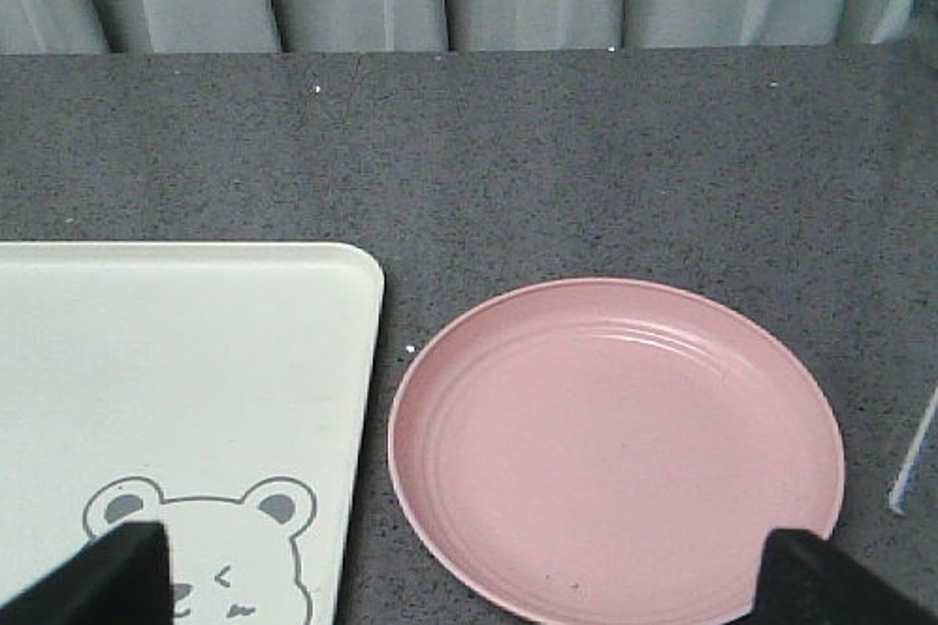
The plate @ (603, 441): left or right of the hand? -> right
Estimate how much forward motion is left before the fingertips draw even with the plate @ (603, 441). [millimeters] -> 296 millimeters
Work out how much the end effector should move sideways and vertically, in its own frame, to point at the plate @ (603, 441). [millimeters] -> right 66 millimeters; down 122 millimeters
